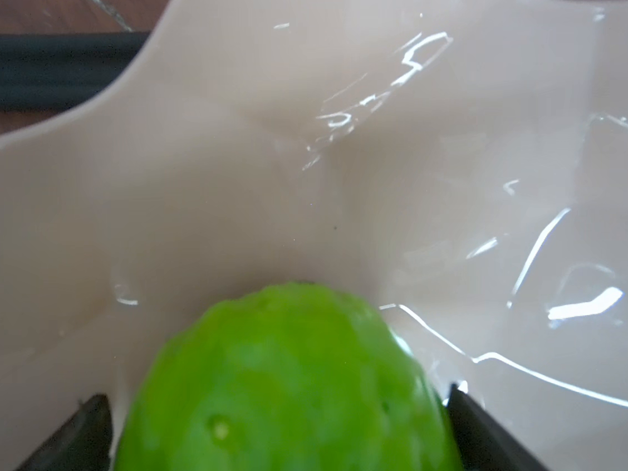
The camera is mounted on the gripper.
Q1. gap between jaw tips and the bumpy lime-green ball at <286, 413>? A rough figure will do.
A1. 4 centimetres

